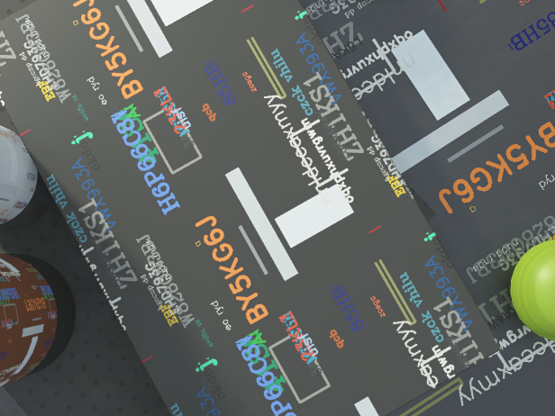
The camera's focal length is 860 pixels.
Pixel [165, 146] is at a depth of 49.0 cm.
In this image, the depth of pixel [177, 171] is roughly 48.9 cm.
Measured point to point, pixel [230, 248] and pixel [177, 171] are 5.3 cm apart.
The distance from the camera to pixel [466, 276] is 53.4 cm.
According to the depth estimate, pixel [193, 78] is 49.2 cm from the camera.
